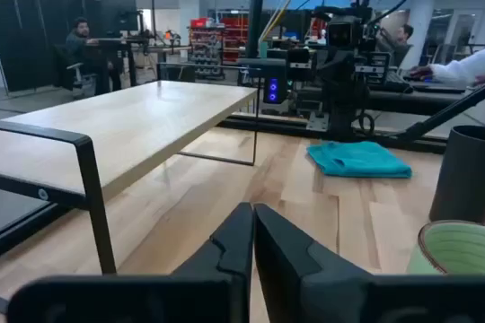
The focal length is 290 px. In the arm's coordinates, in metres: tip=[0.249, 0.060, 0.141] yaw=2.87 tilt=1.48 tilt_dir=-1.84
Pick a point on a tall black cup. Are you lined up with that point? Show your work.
Tall black cup: pixel (473, 180)
Going straight down, the gripper lands: below the picture
Error right in the picture: about 0.302 m
Error up in the picture: about 0.229 m
Picture right, in the arm's axes = (cos(yaw), sin(yaw)) = (cos(2.87), sin(2.87)) = (-0.963, 0.268)
Picture up, in the arm's axes = (-sin(yaw), cos(yaw)) = (-0.268, -0.963)
Move = error right * picture right + error up * picture up = 0.302 * (-0.963, 0.268) + 0.229 * (-0.268, -0.963) = (-0.352, -0.140) m
Goal = tip + move = (0.249, 0.060) + (-0.352, -0.140) = (-0.103, -0.080) m
Length of the move = sqrt((-0.352)^2 + (-0.140)^2) = 0.379 m
Lined up (within 0.02 m)? 0.379 >= 0.02, so no
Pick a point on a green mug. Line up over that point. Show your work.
Green mug: pixel (462, 247)
Going straight down, the gripper lands: below the picture
Error right in the picture: about 0.176 m
Error up in the picture: about 0.087 m
Picture right, in the arm's axes = (cos(yaw), sin(yaw)) = (cos(2.87), sin(2.87)) = (-0.963, 0.268)
Picture up, in the arm's axes = (-sin(yaw), cos(yaw)) = (-0.268, -0.963)
Move = error right * picture right + error up * picture up = 0.176 * (-0.963, 0.268) + 0.087 * (-0.268, -0.963) = (-0.193, -0.037) m
Goal = tip + move = (0.249, 0.060) + (-0.193, -0.037) = (0.056, 0.023) m
Length of the move = sqrt((-0.193)^2 + (-0.037)^2) = 0.197 m
Lined up to begin with (within 0.02 m)? 0.197 >= 0.02, so no
